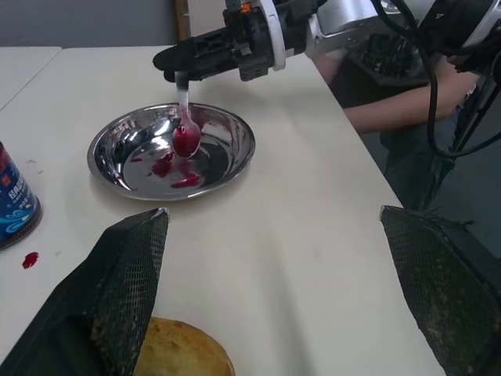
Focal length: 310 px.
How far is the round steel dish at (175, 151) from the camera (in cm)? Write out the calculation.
Actual size ≈ 14.0 cm
Edges: (88, 151), (253, 151)
Size in pixels = 253 − 88 = 165 px
Depth = focal length × actual size / size in pixels = 310 × 14.0 / 165 = 26.3 cm
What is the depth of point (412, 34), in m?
0.27
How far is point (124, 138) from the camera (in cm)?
29.2
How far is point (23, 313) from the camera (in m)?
0.18
